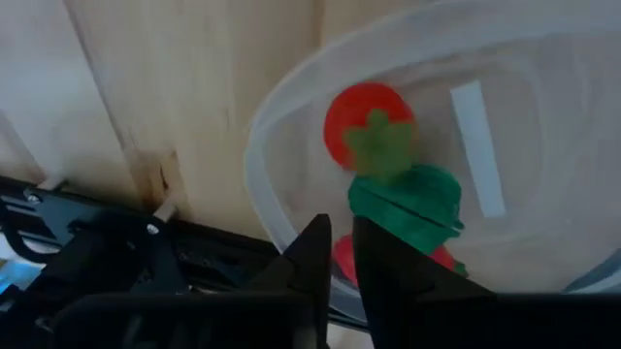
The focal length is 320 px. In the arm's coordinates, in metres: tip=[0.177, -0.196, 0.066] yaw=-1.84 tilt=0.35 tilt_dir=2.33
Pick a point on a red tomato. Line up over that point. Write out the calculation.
Red tomato: at (369, 122)
Spot straight below the gripper: (353, 158)
Gap right in the picture ≈ 0.005 m
Gap up in the picture ≈ 0.016 m
Picture right, in the arm's axes = (cos(yaw), sin(yaw)) = (cos(-1.84), sin(-1.84)) = (-0.266, -0.964)
Picture up, in the arm's axes = (-sin(yaw), cos(yaw)) = (0.964, -0.266)
Move = gap right × picture right + gap up × picture up = 0.005 × (-0.266, -0.964) + 0.016 × (0.964, -0.266) = (0.014, -0.009) m
Target = tip + move = (0.177, -0.196) + (0.014, -0.009) = (0.191, -0.205) m
Distance to move = √(0.014² + (-0.009)²) = 0.017 m
Already lined up (within 0.02 m)? 0.017 < 0.02, so yes
